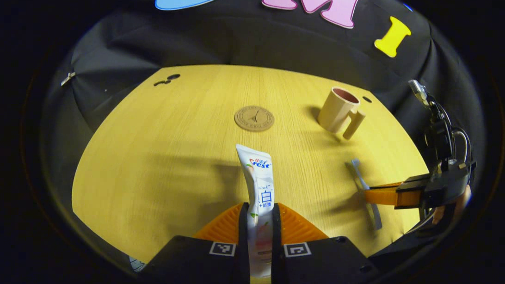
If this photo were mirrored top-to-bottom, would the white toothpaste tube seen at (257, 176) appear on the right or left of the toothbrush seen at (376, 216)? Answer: left
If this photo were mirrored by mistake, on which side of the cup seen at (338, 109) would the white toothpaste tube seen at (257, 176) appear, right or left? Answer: right
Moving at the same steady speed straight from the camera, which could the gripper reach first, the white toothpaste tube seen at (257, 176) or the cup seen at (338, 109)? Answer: the white toothpaste tube
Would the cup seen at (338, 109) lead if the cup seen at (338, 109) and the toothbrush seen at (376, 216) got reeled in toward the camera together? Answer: no
